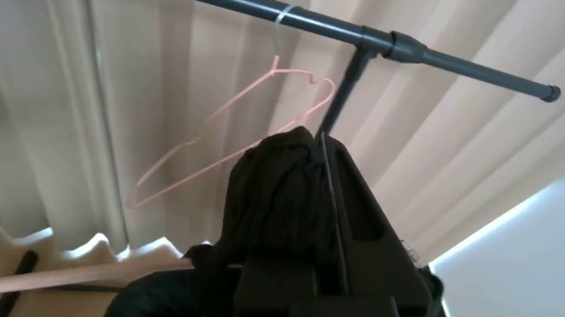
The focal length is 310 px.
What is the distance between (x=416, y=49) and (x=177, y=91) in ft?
1.785

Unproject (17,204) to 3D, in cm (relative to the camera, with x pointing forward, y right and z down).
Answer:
(100.3, -86.3, 14.9)

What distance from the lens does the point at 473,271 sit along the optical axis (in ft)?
4.079

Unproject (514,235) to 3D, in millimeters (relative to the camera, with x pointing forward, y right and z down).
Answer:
(1116, 869, 289)

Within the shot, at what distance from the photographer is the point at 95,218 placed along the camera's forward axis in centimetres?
113.7

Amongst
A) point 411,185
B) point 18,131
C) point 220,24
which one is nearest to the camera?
point 220,24

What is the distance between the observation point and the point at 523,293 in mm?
1072

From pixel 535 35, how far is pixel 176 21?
728 mm

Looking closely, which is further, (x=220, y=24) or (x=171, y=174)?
(x=171, y=174)

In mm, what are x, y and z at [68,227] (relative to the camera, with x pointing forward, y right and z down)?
(1164, -811, 264)

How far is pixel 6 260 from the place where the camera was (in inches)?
43.46

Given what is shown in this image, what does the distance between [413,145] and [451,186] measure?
28.9 cm

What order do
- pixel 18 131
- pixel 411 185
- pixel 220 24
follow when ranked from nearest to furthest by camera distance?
pixel 220 24, pixel 18 131, pixel 411 185

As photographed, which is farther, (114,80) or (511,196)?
(511,196)

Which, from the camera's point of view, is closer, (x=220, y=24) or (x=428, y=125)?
(x=220, y=24)

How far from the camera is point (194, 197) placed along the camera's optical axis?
106.9cm

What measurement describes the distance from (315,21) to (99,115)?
656 millimetres

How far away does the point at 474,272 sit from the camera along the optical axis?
1239 millimetres

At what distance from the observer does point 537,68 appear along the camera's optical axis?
0.679 m

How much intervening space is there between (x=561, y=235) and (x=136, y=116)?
4.475ft

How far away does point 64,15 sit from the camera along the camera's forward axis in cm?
57.5

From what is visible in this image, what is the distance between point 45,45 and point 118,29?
0.161 m

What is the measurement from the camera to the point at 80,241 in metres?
1.217
